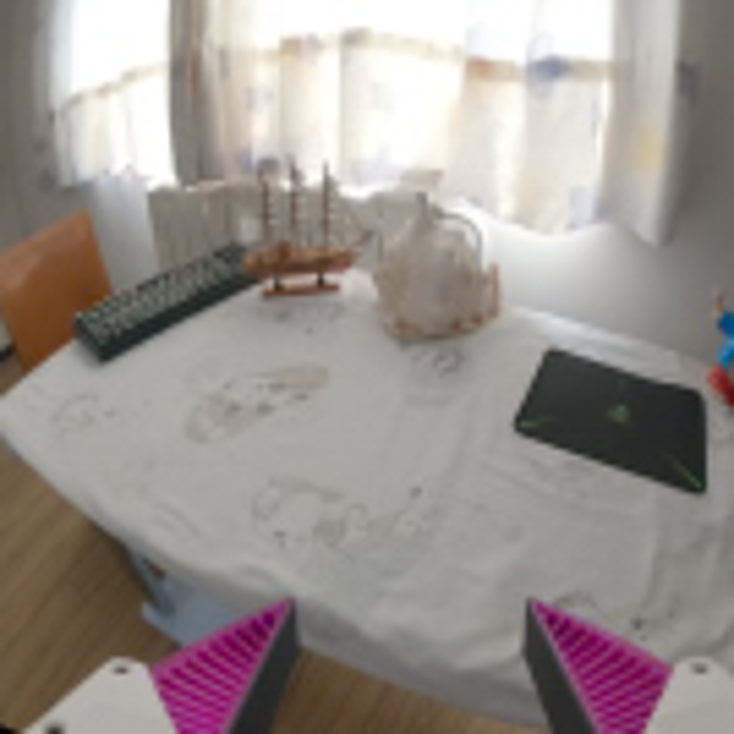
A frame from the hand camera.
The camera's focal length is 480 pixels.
- Along the viewing direction, how far away is the worktop at pixel (380, 501), in cm?
= 45.6
- I need the actual distance from point (446, 57) to the worktop at pixel (380, 501), not the on-screen one. Give it in cm.
= 81.4
- I'm wondering how far point (298, 320) is from point (52, 495). Give it in cm.
= 135.8
- i need the depth for point (419, 435)
Give it in cm.
= 53.2
- Find the distance between point (457, 342) and the camera. Give it in cm.
= 69.2
- Which is nearer to us in this shot, point (353, 665) or point (52, 495)?
= point (353, 665)
- Looking at this photo, is point (298, 320) farther from the camera than point (210, 692)? Write 1 for yes and 0 for no.
= 1
